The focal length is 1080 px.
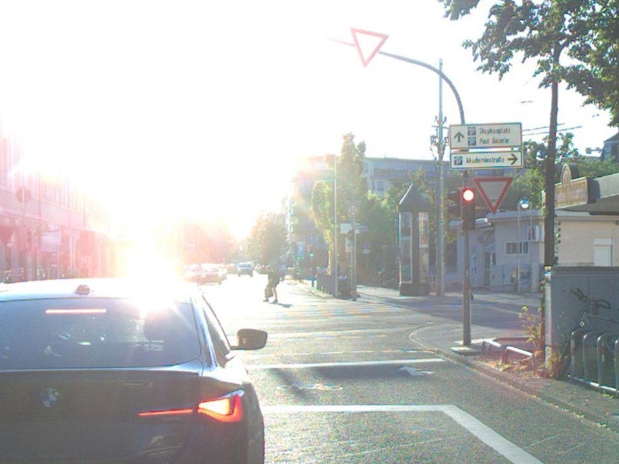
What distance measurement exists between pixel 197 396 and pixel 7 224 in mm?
44598

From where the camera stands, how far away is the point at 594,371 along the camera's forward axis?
1492cm

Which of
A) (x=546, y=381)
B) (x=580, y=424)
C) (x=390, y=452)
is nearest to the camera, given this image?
(x=390, y=452)

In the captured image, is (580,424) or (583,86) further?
(583,86)

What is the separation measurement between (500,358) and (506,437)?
8528 millimetres

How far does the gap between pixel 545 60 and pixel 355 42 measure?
6675 millimetres

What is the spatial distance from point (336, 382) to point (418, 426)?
14.6 ft

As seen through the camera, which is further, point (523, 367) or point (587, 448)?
point (523, 367)

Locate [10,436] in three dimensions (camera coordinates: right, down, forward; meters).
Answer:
(-1.27, 0.84, 4.78)

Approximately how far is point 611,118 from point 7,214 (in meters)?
36.9

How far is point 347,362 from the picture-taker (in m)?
18.3

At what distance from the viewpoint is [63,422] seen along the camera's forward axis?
4.71 meters

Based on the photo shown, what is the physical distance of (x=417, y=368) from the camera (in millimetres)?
17212

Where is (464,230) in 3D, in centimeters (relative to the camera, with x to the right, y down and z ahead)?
(996, -11, 6905)

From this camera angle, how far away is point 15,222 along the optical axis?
1919 inches

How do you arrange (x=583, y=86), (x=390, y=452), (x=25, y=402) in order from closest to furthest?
(x=25, y=402) < (x=390, y=452) < (x=583, y=86)

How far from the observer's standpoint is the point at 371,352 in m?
20.6

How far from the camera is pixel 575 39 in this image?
16.2m

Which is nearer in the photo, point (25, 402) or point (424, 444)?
point (25, 402)

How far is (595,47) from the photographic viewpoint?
54.5 ft

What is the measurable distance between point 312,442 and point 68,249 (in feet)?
189

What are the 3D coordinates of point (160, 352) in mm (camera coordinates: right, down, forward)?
(-647, 505, 4819)

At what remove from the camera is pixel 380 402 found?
12801mm
